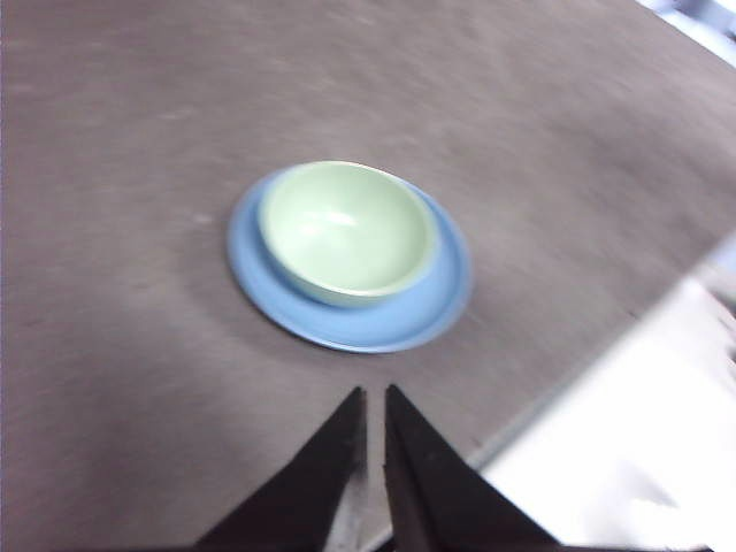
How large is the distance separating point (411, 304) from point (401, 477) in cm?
34.5

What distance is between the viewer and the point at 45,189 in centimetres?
43.7

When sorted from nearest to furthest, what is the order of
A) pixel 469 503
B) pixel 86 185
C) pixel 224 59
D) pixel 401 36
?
1. pixel 469 503
2. pixel 86 185
3. pixel 224 59
4. pixel 401 36

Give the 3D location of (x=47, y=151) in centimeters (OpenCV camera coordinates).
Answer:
(-28.9, -11.1, 46.1)

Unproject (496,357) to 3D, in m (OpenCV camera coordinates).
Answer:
(0.099, 0.067, 0.434)

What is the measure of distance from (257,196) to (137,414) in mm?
204

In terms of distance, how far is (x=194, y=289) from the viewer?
0.41 meters

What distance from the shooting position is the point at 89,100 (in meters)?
0.51

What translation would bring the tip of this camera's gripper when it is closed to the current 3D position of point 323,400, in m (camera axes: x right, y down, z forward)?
(-0.040, 0.061, 0.257)

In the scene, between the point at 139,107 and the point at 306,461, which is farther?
the point at 139,107

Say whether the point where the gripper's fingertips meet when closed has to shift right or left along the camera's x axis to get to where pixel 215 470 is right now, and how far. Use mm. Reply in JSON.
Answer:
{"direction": "left", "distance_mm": 104}

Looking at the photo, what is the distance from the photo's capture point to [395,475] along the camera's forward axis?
10.3cm

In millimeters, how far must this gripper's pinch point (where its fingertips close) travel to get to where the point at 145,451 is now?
271

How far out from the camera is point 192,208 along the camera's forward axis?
45.8 centimetres

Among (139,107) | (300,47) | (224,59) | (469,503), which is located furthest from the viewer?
(300,47)

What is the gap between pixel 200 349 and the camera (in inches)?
15.07

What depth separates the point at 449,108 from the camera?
0.63m

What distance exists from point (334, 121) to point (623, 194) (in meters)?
0.34

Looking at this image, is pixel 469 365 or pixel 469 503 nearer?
pixel 469 503

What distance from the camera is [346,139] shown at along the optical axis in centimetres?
55.5

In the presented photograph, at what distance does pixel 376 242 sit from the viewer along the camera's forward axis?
1.506 feet

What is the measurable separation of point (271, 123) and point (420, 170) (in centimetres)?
16.2

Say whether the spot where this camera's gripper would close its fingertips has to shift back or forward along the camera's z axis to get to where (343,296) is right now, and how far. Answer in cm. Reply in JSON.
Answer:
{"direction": "forward", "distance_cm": 26.3}

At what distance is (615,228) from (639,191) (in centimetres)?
8.4

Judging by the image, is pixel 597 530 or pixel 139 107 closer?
pixel 597 530

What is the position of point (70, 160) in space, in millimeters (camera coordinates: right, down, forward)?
(-269, -102, 461)

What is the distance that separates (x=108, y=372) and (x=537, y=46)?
706mm
